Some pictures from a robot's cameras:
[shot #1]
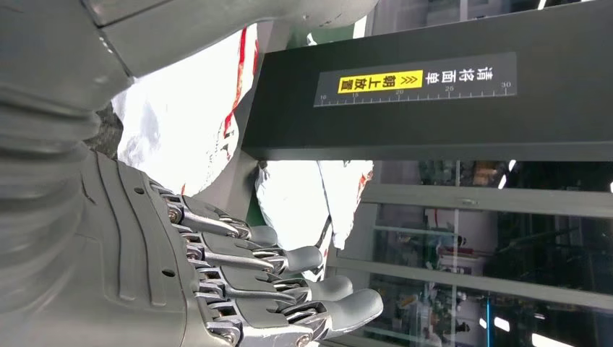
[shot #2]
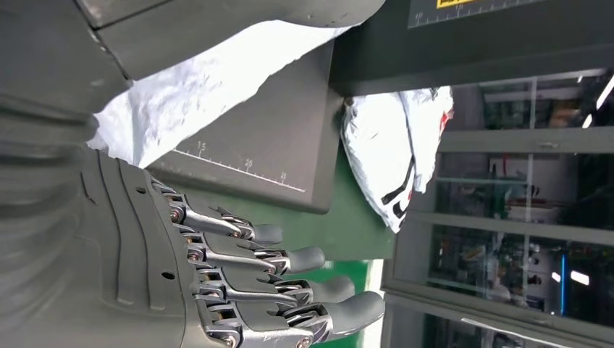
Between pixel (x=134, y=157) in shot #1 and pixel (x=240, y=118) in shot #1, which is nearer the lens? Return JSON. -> {"answer": "pixel (x=134, y=157) in shot #1"}
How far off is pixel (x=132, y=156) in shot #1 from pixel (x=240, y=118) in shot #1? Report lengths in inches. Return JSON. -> {"answer_in": 5.8}
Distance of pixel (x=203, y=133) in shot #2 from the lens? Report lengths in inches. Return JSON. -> {"answer_in": 8.7}
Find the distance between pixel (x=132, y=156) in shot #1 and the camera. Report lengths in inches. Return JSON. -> {"answer_in": 9.5}
